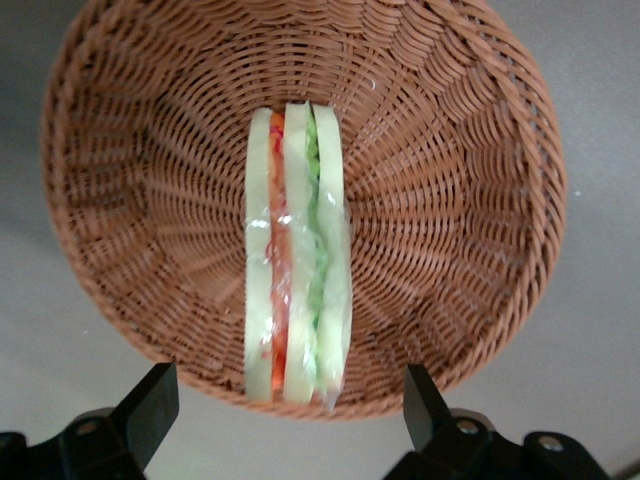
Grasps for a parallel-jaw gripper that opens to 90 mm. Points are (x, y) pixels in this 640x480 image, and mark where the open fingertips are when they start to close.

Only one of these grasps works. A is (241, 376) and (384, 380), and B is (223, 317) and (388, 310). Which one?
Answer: B

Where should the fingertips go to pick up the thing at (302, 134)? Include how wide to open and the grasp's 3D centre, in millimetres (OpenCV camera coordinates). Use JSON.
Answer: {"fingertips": [[221, 288], [390, 296]], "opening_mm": 88, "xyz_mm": [-10, 24, 199]}

